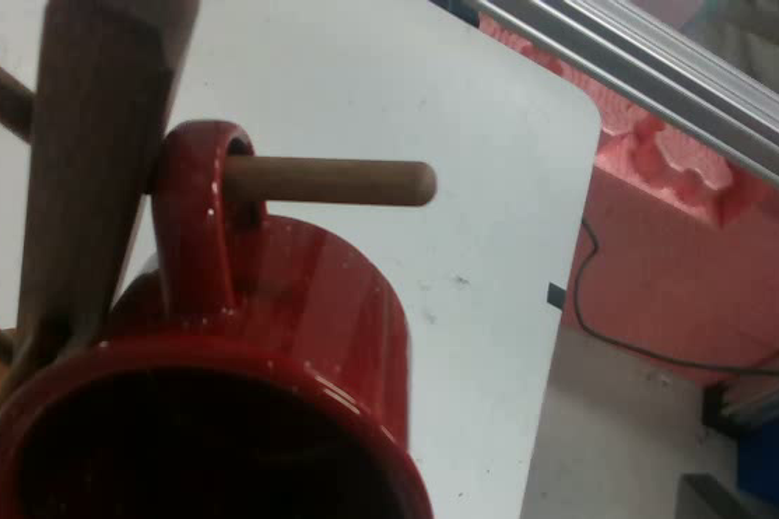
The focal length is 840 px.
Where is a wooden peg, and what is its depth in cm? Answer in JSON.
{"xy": [344, 181], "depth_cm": 16.9}
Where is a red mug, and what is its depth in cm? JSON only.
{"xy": [277, 364], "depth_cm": 15.8}
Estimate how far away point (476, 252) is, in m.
0.58
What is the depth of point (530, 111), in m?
0.67
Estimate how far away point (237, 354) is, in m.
0.16
